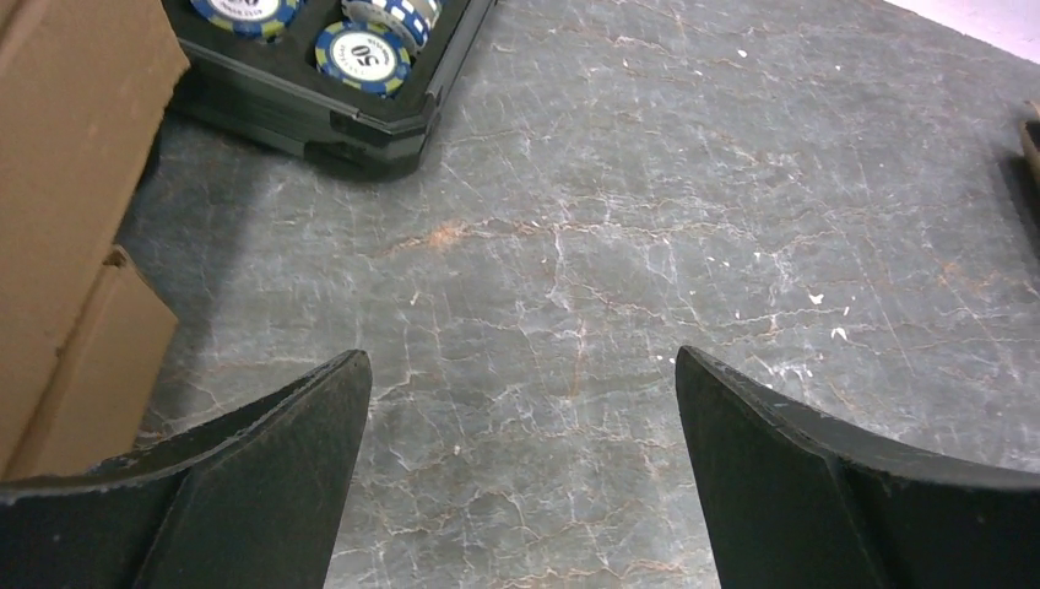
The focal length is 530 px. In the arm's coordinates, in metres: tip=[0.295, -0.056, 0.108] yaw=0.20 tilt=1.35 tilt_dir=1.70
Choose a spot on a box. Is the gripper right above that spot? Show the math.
Box: at (92, 58)
Going straight down, the gripper lands at: (460, 431)
Offset right in the picture ≈ -0.122 m
Offset up in the picture ≈ 0.073 m
Picture right, in the arm's axes = (cos(yaw), sin(yaw)) = (cos(0.20), sin(0.20)) = (0.980, 0.199)
Picture up, in the arm's axes = (-sin(yaw), cos(yaw)) = (-0.199, 0.980)
Move = offset right × picture right + offset up × picture up = -0.122 × (0.980, 0.199) + 0.073 × (-0.199, 0.980) = (-0.134, 0.047) m
Goal = tip + move = (0.295, -0.056) + (-0.134, 0.047) = (0.161, -0.009) m
Length of the move = √((-0.134)² + 0.047²) = 0.142 m
Lined up (within 0.02 m)? 0.142 ≥ 0.02, so no
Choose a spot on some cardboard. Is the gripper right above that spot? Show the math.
Cardboard: at (81, 430)
Going straight down, the gripper lands at: (460, 431)
Offset right in the picture ≈ -0.122 m
Offset up in the picture ≈ -0.014 m
Picture right, in the arm's axes = (cos(yaw), sin(yaw)) = (cos(0.20), sin(0.20)) = (0.980, 0.199)
Picture up, in the arm's axes = (-sin(yaw), cos(yaw)) = (-0.199, 0.980)
Move = offset right × picture right + offset up × picture up = -0.122 × (0.980, 0.199) + (-0.014) × (-0.199, 0.980) = (-0.117, -0.038) m
Goal = tip + move = (0.295, -0.056) + (-0.117, -0.038) = (0.178, -0.094) m
Length of the move = √((-0.117)² + (-0.038)²) = 0.123 m
Lined up (within 0.02 m)? 0.123 ≥ 0.02, so no
